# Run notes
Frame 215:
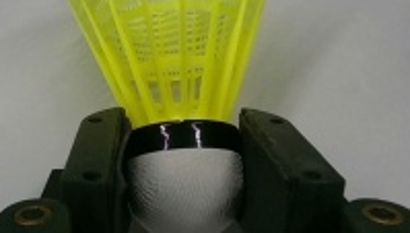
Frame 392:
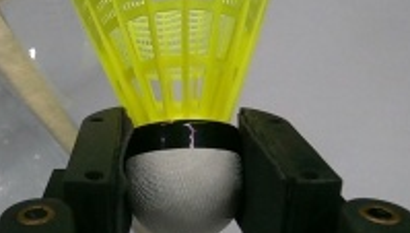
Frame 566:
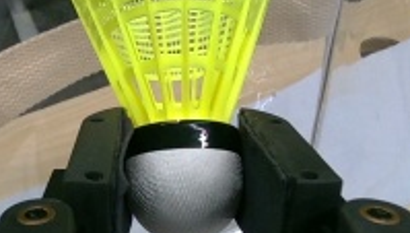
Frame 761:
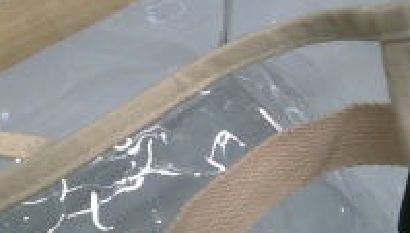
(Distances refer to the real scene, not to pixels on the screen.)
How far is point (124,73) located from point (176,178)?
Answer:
It comes to 9.2 centimetres.
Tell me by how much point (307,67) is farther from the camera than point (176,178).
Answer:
5.5 centimetres behind.
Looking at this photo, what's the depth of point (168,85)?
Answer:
Somewhere near 15.2 centimetres.
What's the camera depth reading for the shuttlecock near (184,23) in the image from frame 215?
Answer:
8.6 centimetres, roughly.
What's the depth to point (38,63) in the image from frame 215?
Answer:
Close to 13.3 centimetres.
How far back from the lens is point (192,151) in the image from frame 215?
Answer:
About 8.3 centimetres.
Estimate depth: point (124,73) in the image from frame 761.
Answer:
It's 32.2 centimetres away.
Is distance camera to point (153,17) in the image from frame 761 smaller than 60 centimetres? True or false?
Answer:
true
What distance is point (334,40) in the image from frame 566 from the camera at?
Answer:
Maybe 20.2 centimetres.
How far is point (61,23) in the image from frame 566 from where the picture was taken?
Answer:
About 17.9 centimetres.
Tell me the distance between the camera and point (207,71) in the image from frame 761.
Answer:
Depth: 15.7 centimetres.
